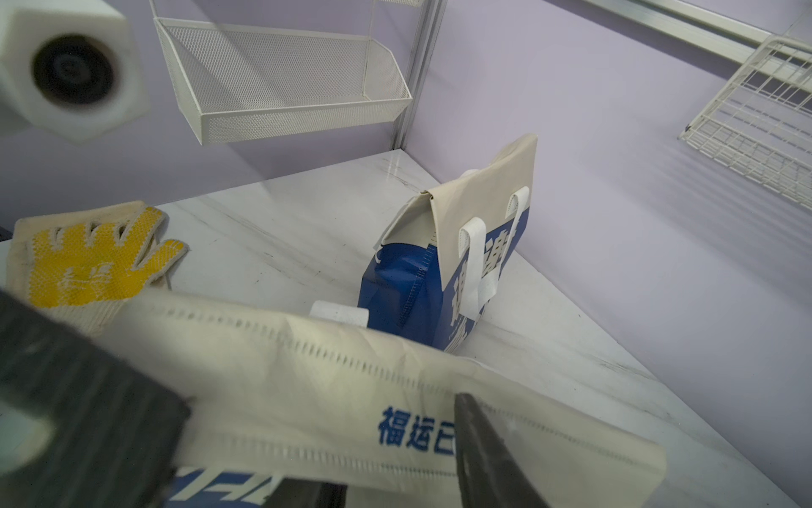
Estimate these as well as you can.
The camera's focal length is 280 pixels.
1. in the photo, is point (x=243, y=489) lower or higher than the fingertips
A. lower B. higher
A.
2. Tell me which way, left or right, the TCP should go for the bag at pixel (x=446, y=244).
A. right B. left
A.
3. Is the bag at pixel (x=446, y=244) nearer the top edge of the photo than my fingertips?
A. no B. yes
B.
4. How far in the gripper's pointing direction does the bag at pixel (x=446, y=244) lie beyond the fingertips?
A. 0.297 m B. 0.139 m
B.
